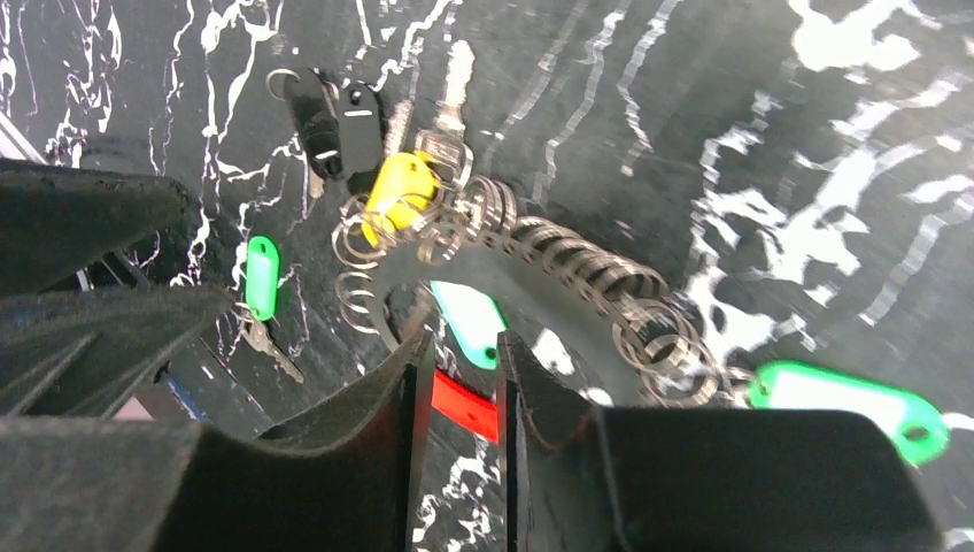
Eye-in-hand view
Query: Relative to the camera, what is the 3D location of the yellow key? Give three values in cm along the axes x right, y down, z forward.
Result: (-3.3, -3.6, 19.8)
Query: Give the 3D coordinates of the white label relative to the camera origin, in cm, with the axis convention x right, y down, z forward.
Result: (9.5, 3.4, 15.0)
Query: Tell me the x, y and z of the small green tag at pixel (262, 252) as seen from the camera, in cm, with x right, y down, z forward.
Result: (-12.0, -1.5, 26.4)
